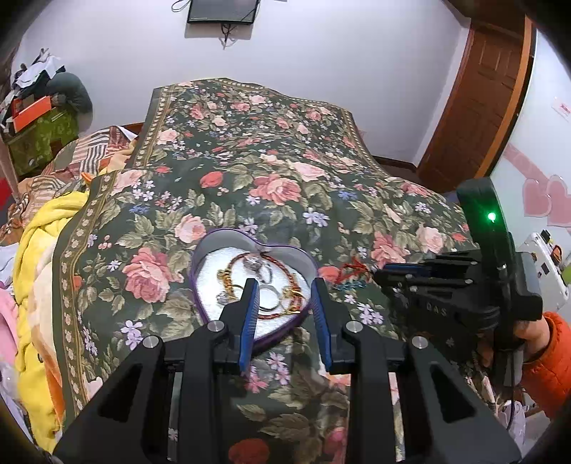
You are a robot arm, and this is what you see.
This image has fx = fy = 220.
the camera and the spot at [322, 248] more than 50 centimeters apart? no
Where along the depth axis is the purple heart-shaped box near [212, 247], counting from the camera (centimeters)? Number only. 17.8
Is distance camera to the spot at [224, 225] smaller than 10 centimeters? no
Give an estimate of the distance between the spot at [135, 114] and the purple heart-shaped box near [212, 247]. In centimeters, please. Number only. 156.7
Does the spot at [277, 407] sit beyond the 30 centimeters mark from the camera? no
